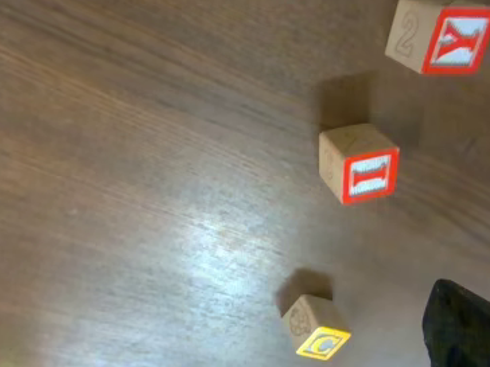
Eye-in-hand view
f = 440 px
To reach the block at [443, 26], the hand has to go right.
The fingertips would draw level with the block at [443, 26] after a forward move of 129 millimeters.
